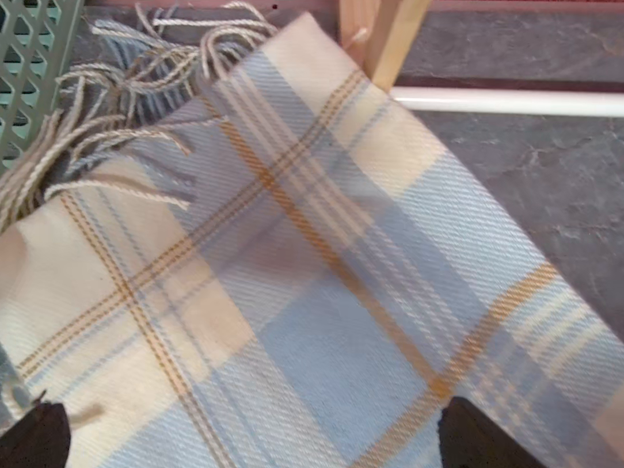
distance from camera to the scarf @ (242, 274) (mm): 223
distance from camera to point (414, 73) (mm): 278
distance from camera to point (56, 406) (mm): 88
distance from camera to point (238, 241) (mm): 228
